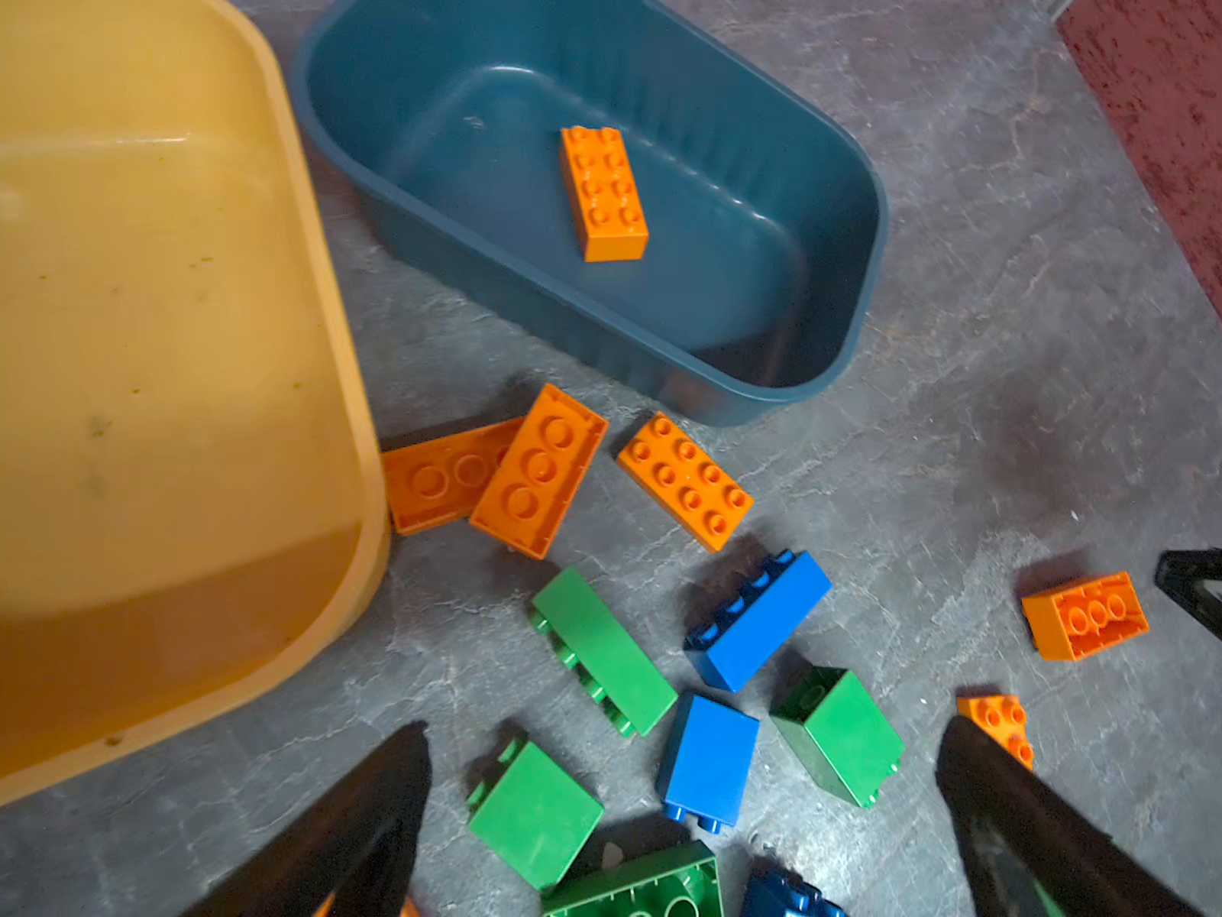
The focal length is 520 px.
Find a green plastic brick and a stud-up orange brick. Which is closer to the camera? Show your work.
Green plastic brick: at (622, 679), depth ~ 19.4 cm
Stud-up orange brick: at (596, 157), depth ~ 27.0 cm
Compare the depths: 19.4 < 27.0
Answer: green plastic brick
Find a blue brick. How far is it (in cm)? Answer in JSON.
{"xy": [759, 619], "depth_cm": 21.7}
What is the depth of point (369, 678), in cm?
19.7
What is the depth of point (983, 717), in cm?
25.5
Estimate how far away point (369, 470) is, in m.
0.16
